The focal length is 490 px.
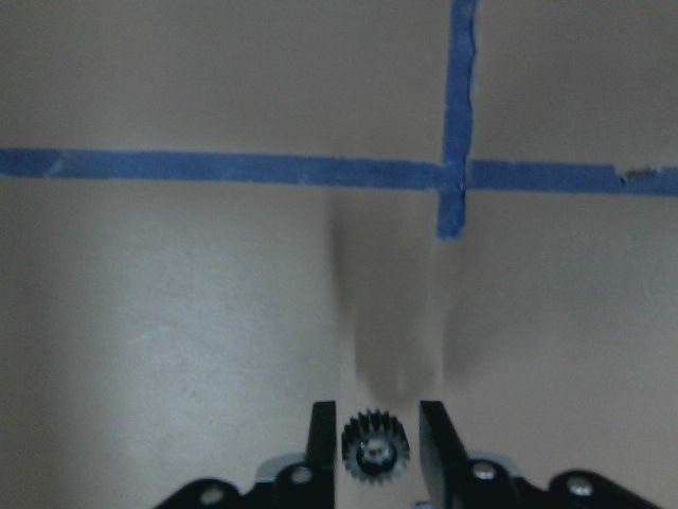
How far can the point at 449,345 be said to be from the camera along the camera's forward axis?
0.18 meters

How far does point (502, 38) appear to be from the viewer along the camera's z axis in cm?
16.3

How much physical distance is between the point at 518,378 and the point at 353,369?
0.200 ft

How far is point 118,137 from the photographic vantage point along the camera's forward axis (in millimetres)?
172

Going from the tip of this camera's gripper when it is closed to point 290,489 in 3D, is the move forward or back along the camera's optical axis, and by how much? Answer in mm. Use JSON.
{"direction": "back", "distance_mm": 52}

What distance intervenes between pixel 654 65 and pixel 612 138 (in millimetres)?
27

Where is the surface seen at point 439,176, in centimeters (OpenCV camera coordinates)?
(3.4, -2.7, 17.1)

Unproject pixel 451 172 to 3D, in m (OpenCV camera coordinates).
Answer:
(0.038, -0.028, 0.171)

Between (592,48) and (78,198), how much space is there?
184mm

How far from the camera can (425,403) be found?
6.10 inches

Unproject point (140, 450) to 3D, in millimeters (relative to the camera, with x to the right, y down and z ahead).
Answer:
(-78, 76, 191)

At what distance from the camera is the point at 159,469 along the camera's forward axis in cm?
19.1

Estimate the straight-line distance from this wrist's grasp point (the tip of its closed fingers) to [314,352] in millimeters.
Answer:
38

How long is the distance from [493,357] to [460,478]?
0.08m

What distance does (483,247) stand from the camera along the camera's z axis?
17.5cm

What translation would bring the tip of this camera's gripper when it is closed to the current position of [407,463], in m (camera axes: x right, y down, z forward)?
(0.011, 0.015, 0.010)

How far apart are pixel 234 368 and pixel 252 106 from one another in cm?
9.5

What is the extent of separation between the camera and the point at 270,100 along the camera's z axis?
168mm

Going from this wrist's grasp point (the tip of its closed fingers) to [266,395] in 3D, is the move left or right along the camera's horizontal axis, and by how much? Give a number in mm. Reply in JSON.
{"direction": "left", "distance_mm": 40}

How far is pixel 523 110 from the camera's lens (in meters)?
0.17

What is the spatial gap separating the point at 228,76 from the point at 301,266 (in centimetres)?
7.0

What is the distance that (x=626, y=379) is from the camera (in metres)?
0.18
